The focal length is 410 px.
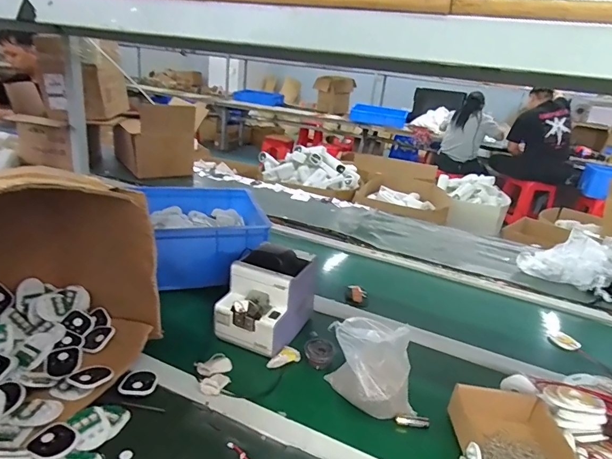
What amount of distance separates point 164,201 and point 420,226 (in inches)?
34.05

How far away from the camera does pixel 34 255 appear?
63.4 cm

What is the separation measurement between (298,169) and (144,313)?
1.728 m

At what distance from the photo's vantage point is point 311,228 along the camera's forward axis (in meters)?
1.264

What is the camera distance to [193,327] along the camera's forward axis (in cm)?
99.3

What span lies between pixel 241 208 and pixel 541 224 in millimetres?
1713

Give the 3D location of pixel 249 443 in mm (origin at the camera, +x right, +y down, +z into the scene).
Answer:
(-76, 285, 550)

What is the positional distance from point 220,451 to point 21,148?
197.9cm

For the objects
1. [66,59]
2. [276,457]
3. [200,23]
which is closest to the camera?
[276,457]

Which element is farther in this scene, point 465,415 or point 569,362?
point 569,362

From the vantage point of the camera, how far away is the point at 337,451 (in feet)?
1.803

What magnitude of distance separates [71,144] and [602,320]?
1961 mm

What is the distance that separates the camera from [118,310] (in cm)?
72.2

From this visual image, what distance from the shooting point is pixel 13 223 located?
52.2cm

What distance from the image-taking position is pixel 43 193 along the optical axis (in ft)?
1.587

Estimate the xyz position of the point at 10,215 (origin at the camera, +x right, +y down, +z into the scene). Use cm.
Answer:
(-35.6, -1.6, 49.8)

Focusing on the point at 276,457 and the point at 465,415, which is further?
the point at 465,415

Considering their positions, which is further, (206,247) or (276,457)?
(206,247)

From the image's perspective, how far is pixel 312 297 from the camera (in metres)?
0.847

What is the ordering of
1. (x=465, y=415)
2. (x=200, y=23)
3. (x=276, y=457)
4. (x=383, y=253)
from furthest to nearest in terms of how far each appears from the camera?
(x=383, y=253), (x=200, y=23), (x=465, y=415), (x=276, y=457)

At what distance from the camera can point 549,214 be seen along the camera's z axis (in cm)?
238.8

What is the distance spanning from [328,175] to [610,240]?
1.316m

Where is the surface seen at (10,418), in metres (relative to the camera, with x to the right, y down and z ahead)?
(-0.385, 0.246, 0.537)
